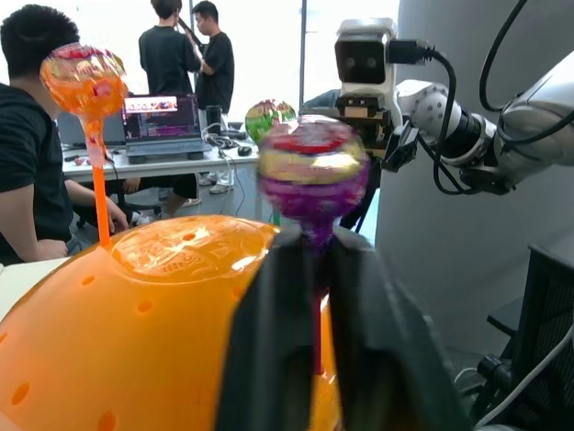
What's the distance to the spot at pixel <227, 218> from the camera position? Use meters. -> 0.182
depth check: the spot at pixel <357, 20> vs the spot at pixel <253, 227>, which is farther -> spot at pixel <357, 20>
When you look at this picture and think about how far things are from the camera, which would you say is nearer, the spot at pixel <156, 323> or the spot at pixel <300, 241>? -> spot at pixel <300, 241>
Which is nearest the camera out of the spot at pixel <140, 245> and the spot at pixel <568, 73>? -> spot at pixel <140, 245>
